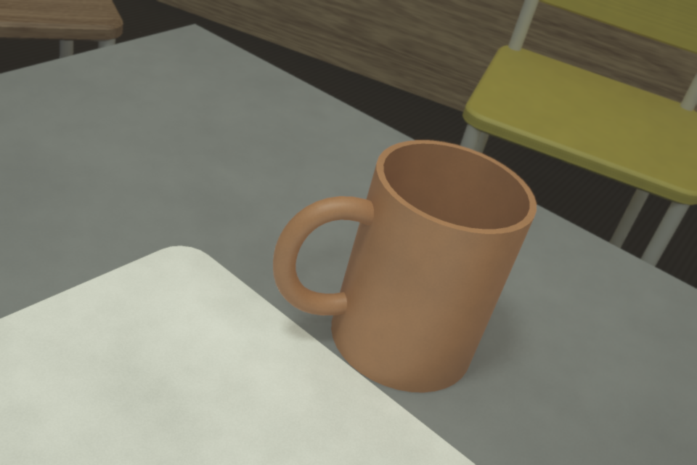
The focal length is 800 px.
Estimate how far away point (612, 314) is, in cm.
44.2
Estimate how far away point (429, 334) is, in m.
0.337
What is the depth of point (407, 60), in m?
2.493
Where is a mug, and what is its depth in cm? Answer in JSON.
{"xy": [416, 262], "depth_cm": 31.9}
